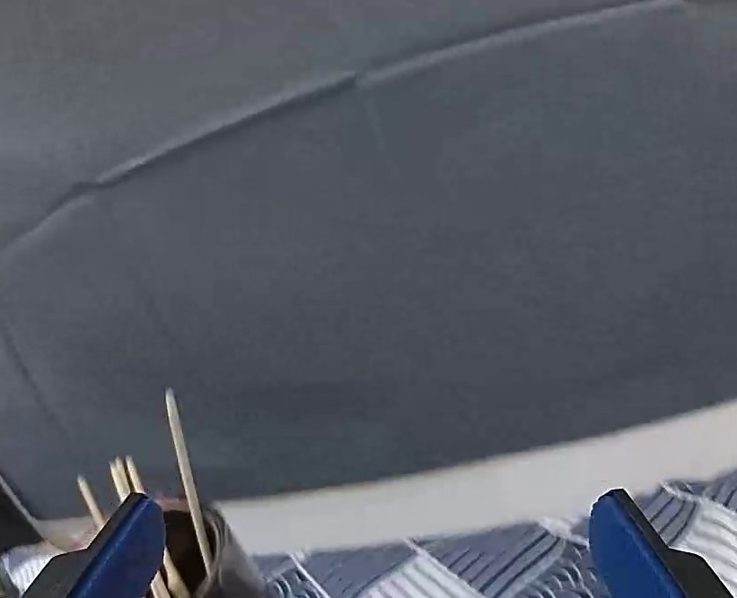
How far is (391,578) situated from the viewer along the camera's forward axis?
1.161ft

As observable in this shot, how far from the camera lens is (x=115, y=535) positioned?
89 mm

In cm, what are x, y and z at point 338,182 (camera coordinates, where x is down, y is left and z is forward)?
(-7.4, 1.9, 34.6)

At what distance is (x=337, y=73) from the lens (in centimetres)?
31.8

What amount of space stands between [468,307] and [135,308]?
0.255 m

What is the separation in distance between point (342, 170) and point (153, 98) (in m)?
0.141

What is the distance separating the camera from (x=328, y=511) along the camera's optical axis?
1.477 feet

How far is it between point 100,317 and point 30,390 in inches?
5.90

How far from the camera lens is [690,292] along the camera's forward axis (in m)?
0.340

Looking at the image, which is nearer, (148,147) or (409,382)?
(148,147)

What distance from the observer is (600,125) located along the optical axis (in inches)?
12.04

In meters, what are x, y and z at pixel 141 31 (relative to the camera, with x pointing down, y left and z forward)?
(-0.183, 0.152, 0.320)

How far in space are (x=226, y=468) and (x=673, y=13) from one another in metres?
0.498

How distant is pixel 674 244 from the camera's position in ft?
1.076

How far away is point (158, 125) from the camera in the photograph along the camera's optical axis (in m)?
0.346

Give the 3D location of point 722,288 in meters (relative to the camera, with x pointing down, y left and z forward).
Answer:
(-0.013, -0.250, 0.334)

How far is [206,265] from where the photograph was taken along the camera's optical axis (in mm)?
384

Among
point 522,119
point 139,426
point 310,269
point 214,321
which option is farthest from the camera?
point 139,426

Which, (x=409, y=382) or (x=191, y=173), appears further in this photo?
(x=409, y=382)

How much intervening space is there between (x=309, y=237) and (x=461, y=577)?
253mm

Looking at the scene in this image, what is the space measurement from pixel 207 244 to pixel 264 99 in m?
0.111

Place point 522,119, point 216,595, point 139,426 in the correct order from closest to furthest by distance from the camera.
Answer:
point 216,595
point 522,119
point 139,426
